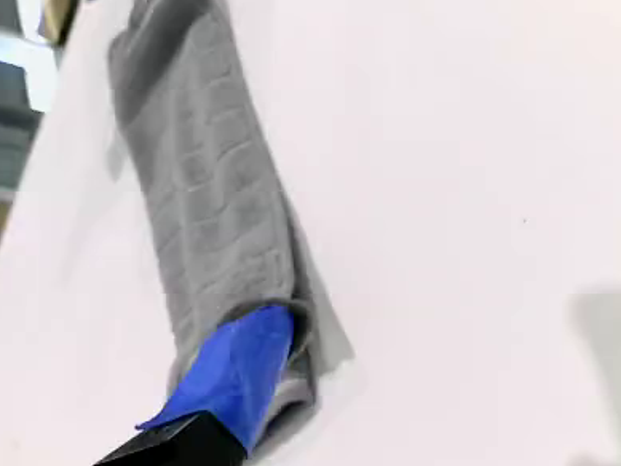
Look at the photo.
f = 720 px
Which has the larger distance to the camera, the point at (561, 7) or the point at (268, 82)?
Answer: point at (268, 82)
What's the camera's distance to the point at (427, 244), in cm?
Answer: 26.7
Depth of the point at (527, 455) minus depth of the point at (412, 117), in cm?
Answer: -7.2
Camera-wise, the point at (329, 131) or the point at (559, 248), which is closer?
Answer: point at (559, 248)
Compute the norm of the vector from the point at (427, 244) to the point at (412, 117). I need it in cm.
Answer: 5.4
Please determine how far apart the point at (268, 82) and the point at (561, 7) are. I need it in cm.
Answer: 19.4
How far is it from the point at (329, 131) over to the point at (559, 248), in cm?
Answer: 14.7
